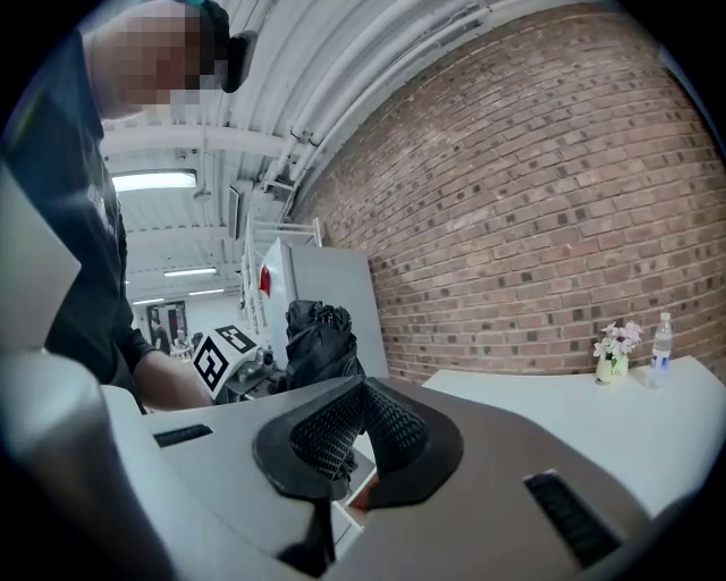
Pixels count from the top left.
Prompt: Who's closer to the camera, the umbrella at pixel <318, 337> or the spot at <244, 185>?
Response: The umbrella at pixel <318, 337>.

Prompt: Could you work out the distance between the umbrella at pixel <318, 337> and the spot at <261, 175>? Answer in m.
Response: ~2.501 m.

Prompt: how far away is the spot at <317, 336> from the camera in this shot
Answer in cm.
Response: ~17.7 cm.

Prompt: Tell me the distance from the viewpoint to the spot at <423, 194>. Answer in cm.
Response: ~80.8 cm.

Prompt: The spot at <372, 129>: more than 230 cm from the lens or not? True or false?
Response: False.

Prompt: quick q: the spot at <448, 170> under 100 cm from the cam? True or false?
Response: True.

